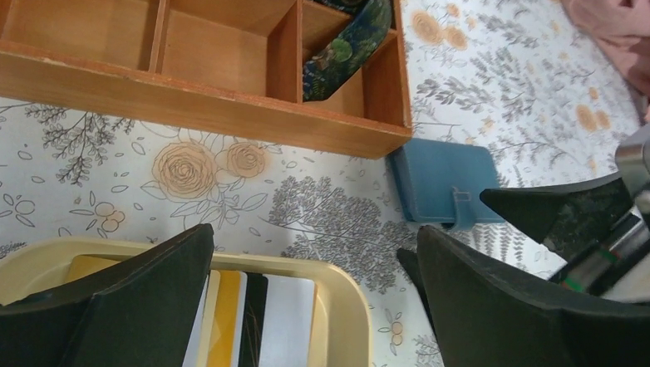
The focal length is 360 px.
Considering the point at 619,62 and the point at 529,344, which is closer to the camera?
the point at 529,344

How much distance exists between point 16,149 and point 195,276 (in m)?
0.147

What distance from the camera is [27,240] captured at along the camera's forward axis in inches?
7.22

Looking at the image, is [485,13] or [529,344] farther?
[485,13]

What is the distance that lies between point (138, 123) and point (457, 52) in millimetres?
323

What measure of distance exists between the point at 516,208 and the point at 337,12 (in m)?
0.189

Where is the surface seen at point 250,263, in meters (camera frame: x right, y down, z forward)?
(-0.043, 0.046, 0.205)

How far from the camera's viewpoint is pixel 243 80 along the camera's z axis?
10.25 inches

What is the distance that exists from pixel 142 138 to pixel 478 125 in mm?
308

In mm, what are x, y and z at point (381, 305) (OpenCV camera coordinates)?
(42, 90, 262)

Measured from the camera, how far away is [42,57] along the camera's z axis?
6.56 inches

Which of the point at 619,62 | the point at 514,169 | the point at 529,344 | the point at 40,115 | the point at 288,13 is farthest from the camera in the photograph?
the point at 619,62

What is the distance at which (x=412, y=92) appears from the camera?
13.29 inches

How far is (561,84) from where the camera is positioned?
1.515 ft

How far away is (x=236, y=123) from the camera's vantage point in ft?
0.754

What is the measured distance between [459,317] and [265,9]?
0.765 feet

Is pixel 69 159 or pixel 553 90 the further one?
pixel 553 90

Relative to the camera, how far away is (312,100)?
276 millimetres

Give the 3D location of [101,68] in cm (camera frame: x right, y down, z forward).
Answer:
(-11.2, -5.8, 17.7)

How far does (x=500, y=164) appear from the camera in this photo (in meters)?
0.365

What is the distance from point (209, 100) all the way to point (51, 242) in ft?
0.351

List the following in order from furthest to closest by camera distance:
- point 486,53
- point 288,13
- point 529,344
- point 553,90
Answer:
point 553,90, point 486,53, point 288,13, point 529,344

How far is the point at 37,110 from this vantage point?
20.2 cm
